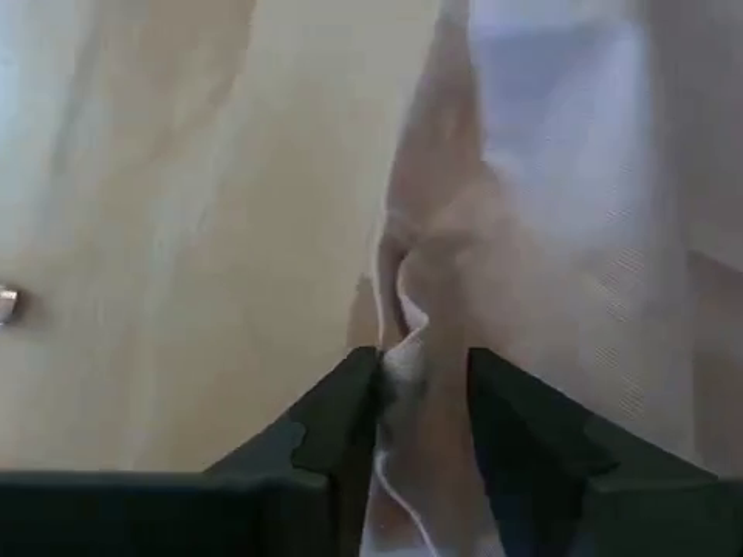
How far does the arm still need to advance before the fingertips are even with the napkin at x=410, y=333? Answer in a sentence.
Only counting the approach direction, the napkin at x=410, y=333 is forward of the fingertip plane by 0.7 cm.

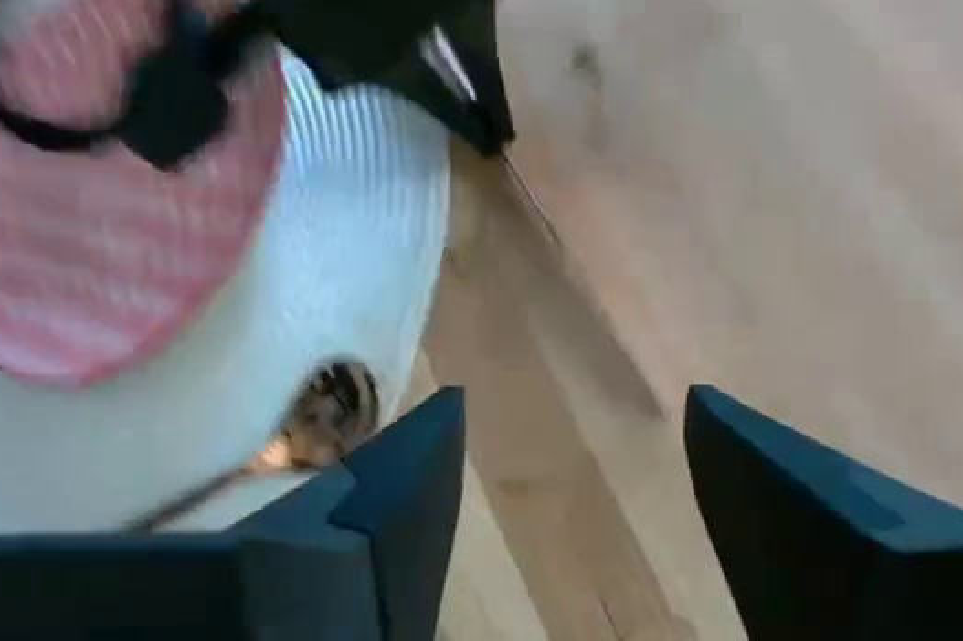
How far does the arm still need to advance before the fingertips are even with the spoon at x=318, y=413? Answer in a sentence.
Only counting the approach direction, the spoon at x=318, y=413 is forward of the fingertip plane by 11.8 cm.

